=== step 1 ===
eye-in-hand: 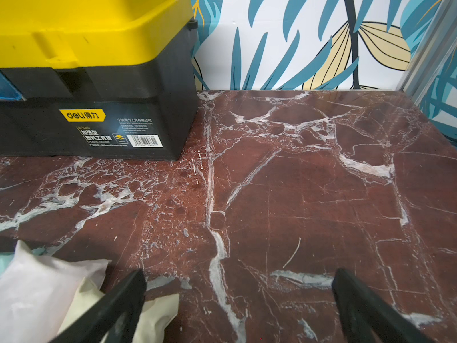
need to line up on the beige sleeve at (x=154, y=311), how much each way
Needs 58 millimetres left and 52 millimetres down to point at the beige sleeve at (x=154, y=311).
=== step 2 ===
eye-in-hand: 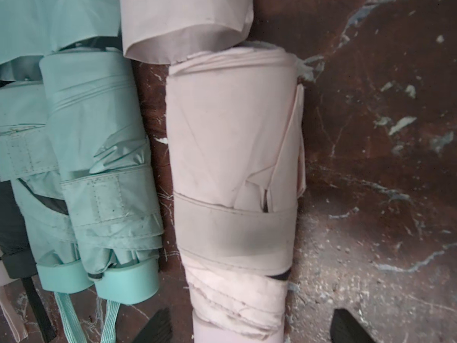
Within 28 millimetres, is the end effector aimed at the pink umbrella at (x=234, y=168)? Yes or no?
no
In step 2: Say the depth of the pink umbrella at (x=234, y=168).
It's about 116 millimetres away.
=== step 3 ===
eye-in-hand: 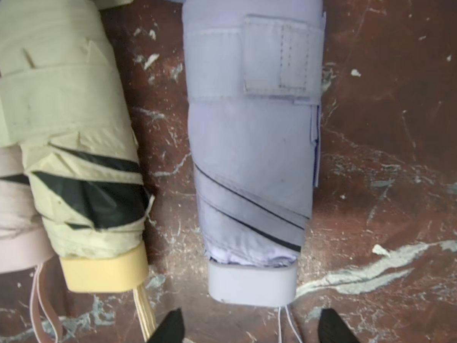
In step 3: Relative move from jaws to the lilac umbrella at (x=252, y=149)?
The fingertips need to go 0 millimetres right, 41 millimetres up and 58 millimetres forward.
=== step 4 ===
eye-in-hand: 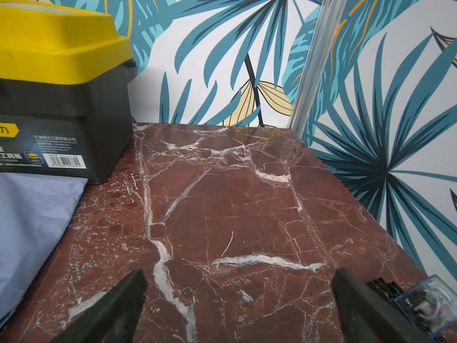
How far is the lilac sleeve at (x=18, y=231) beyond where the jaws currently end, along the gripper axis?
About 71 millimetres, forward only.
